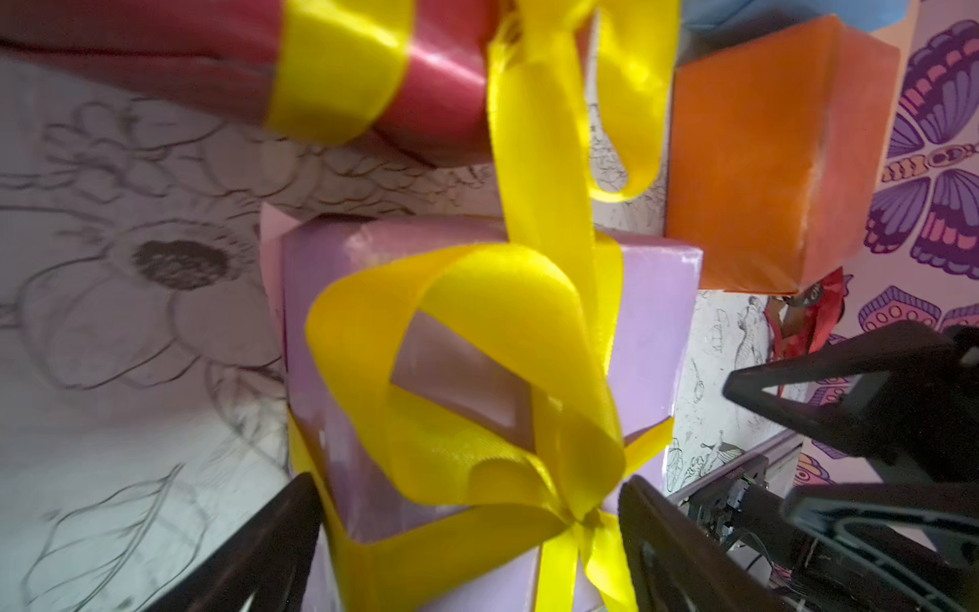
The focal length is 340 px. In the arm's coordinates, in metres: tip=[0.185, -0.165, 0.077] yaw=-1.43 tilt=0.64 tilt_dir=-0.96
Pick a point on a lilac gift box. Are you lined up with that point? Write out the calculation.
Lilac gift box: pixel (650, 342)
Going straight down, the gripper lands at: (473, 494)
Error right in the image ~ 0.073 m
Error up in the image ~ 0.029 m
Image right, in the arm's axes = (cos(yaw), sin(yaw)) = (cos(-1.43), sin(-1.43)) = (0.140, -0.990)
Image up, in the arm's axes = (-sin(yaw), cos(yaw)) = (0.990, 0.140)
Move = error right * image right + error up * image up = 0.073 * (0.140, -0.990) + 0.029 * (0.990, 0.140) = (0.039, -0.068) m
New position = tip + move = (0.185, -0.165) + (0.039, -0.068) = (0.224, -0.233) m
Length of the move = sqrt(0.039**2 + (-0.068)**2) = 0.078 m
Lined up (within 0.02 m)? 0.078 >= 0.02, so no
